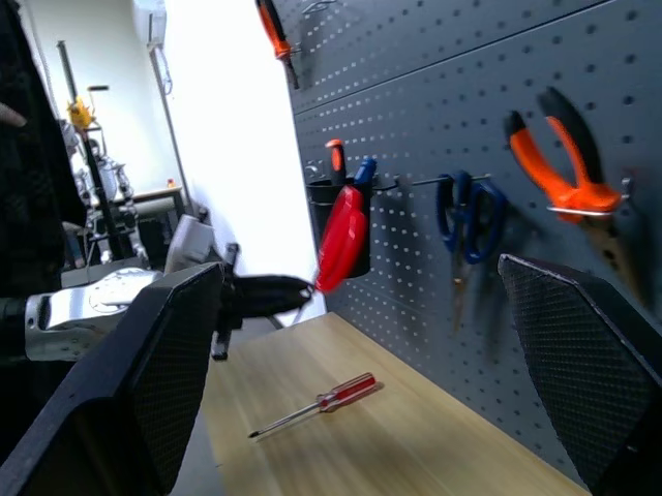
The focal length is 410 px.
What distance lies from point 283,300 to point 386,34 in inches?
12.56

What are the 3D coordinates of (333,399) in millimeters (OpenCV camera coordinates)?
(11, 203, 541)

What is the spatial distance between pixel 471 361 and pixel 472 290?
0.096 metres

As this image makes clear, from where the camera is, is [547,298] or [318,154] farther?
[318,154]

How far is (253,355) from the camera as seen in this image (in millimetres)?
722

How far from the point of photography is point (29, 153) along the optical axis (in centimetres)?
80.9

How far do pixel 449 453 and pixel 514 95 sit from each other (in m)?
0.357

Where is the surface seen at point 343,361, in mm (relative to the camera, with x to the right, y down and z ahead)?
(29, 182, 650)

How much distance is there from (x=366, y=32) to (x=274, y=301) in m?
0.344

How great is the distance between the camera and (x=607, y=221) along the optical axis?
0.249 meters

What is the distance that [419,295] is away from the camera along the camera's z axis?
52.3cm

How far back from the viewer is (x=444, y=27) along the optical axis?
37.7 cm

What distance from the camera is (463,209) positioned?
14.43 inches

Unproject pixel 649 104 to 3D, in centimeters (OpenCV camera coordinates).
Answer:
(19.2, -8.4, 23.9)

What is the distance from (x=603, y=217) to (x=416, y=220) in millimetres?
240

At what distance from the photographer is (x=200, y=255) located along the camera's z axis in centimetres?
36.0

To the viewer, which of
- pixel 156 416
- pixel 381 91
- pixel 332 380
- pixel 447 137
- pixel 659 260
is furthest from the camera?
pixel 332 380

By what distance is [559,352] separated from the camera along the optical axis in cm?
7.9

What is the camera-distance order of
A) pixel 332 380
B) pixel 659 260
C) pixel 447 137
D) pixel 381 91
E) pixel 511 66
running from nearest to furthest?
pixel 659 260, pixel 511 66, pixel 447 137, pixel 381 91, pixel 332 380

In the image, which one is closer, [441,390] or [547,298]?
[547,298]

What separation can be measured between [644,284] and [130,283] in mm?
394

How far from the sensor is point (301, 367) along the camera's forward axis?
65.6 cm

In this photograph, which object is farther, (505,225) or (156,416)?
(505,225)
